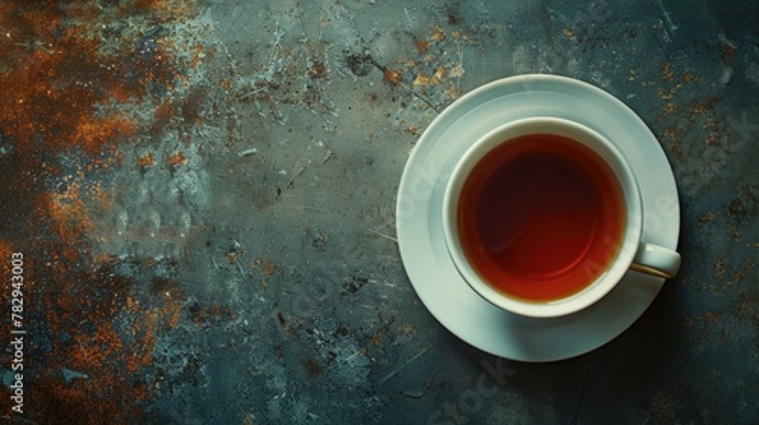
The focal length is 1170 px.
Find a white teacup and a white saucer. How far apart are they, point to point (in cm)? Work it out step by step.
White teacup: pixel (574, 266), depth: about 59.9 cm
White saucer: pixel (430, 229), depth: about 60.9 cm
Offset across the image: about 7.6 cm
Depth offset = 60.9 - 59.9 = 1.0 cm
Total distance = sqrt(offset across the image^2 + depth offset^2) = sqrt(7.6^2 + 1.0^2) = 7.7 cm
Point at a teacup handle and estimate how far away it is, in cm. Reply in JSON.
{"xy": [656, 261], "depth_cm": 56.5}
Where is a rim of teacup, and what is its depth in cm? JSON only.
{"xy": [627, 232], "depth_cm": 57.2}
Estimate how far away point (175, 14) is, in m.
0.666
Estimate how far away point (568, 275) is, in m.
0.600
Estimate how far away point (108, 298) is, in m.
0.671
